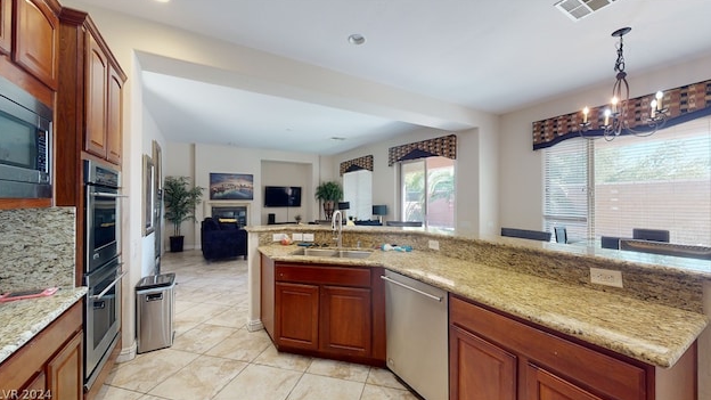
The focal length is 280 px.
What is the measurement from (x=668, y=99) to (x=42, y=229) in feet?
18.3

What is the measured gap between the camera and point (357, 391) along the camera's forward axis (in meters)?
2.02

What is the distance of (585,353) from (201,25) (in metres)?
3.32

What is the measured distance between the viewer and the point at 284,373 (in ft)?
7.34

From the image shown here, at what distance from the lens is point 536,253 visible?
1717 mm

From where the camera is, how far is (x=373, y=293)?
2211 millimetres

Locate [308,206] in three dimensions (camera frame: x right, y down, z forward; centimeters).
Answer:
(-165, 23, 997)

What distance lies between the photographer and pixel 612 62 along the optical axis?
3.03 m

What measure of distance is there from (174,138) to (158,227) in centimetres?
268

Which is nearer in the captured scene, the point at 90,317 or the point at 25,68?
the point at 25,68

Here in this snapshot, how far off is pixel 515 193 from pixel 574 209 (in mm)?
852

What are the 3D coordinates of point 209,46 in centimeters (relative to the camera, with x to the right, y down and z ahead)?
(-135, -142, 262)

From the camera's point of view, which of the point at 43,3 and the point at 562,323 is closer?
the point at 562,323

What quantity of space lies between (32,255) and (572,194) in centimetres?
553

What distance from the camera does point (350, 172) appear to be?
357 inches

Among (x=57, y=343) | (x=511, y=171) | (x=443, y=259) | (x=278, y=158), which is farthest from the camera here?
(x=278, y=158)

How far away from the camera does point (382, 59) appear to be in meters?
3.02

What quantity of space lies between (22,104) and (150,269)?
378cm

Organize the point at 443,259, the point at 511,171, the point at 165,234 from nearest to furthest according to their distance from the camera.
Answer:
the point at 443,259 → the point at 511,171 → the point at 165,234

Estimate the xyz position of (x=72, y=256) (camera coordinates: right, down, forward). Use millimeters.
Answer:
(-1586, 318, 1604)

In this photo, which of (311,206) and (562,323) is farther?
(311,206)

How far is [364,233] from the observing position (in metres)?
2.92

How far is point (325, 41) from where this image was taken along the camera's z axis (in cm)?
267
